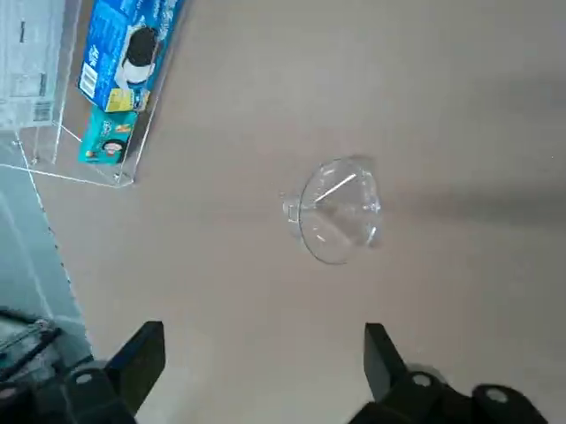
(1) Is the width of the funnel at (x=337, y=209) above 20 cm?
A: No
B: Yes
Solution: A
